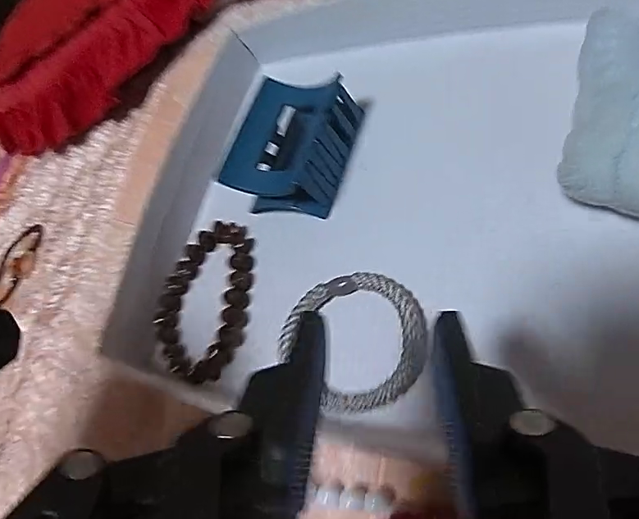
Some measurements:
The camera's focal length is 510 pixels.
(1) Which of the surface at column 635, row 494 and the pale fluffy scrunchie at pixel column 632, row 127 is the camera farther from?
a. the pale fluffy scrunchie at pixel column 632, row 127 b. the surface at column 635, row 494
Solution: a.
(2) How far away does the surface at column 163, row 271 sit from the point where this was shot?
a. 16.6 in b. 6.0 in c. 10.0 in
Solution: c.
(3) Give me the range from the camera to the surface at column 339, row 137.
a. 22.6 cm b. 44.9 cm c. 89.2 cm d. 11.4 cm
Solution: a.
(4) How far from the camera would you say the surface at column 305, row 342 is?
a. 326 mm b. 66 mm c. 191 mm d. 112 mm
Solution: d.
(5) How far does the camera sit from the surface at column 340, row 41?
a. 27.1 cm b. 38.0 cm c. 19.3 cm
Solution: a.
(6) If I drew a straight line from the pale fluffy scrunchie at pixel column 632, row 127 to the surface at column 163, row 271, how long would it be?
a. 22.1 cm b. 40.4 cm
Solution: a.
